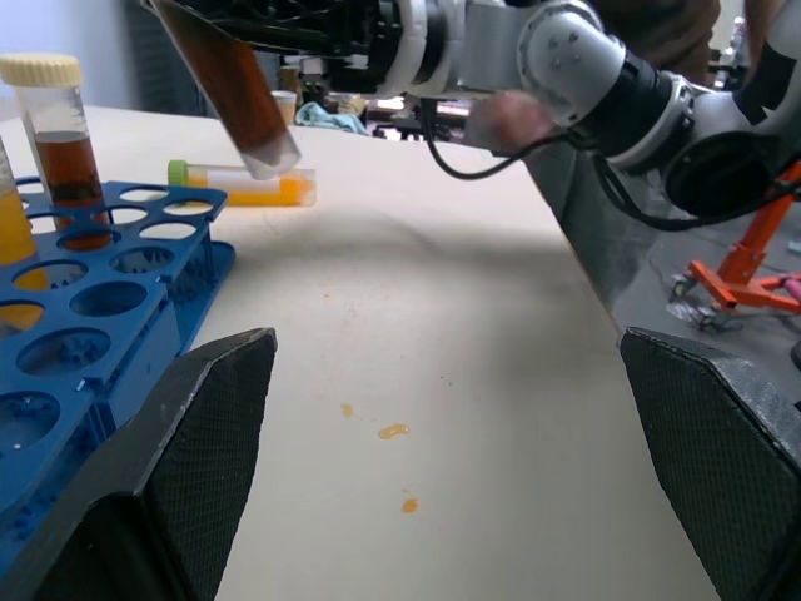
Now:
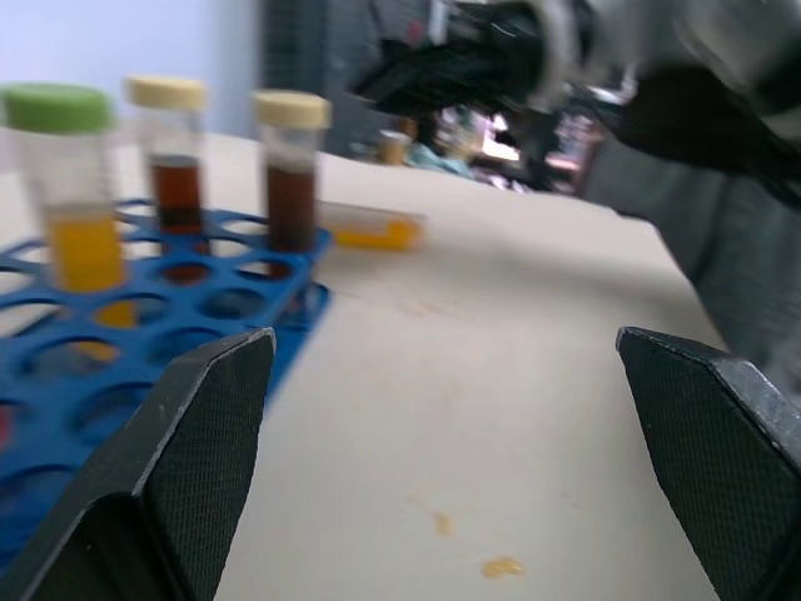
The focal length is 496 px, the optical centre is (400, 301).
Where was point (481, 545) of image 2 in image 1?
[376, 421]
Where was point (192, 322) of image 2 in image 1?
[108, 279]
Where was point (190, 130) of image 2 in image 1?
[72, 106]
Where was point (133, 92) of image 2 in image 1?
[5, 71]
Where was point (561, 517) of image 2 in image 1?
[438, 395]
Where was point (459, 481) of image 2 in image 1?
[358, 381]
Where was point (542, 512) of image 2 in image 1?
[424, 393]
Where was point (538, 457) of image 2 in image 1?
[421, 356]
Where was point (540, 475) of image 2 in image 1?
[422, 368]
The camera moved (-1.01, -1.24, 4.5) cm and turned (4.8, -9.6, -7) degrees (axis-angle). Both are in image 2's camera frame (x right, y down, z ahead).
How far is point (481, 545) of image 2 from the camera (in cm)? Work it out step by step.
Match in image 1: (376, 421)
Lens distortion: small
Without the rotation = (376, 421) rotated by (-4.8, 9.6, 7) degrees = (442, 468)
Parallax in y = 468 − 545 = -77 px
Pixels from centre = 468 − 301 = 167 px
Depth = (focal length × move down − pixels from centre × move ahead) ÷ parallax = (496 × (-1.24) − 167 × 4.5) ÷ (-77) = (-615.04 − 751.5) ÷ (-77) = -1366.54 ÷ (-77) = 17.7 cm
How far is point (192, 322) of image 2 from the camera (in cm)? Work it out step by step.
Match in image 1: (108, 279)
Lens distortion: small
Without the rotation = (108, 279) rotated by (-4.8, 9.6, 7) degrees = (213, 293)
Parallax in y = 293 − 322 = -29 px
Pixels from centre = 293 − 301 = -8 px
Depth = (focal length × move down − pixels from centre × move ahead) ÷ parallax = (496 × (-1.24) − (-8) × 4.5) ÷ (-29) = (-615.04 − (-36)) ÷ (-29) = -579.04 ÷ (-29) = 20.0 cm
